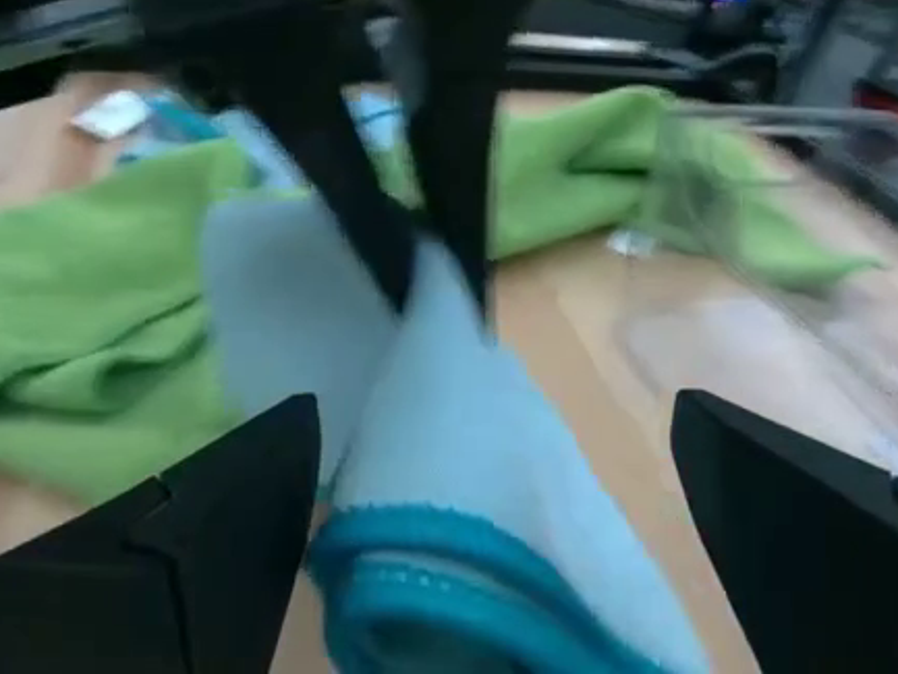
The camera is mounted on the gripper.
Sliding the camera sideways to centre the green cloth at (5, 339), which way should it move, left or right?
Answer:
left
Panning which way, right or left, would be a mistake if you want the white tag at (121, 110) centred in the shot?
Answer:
right
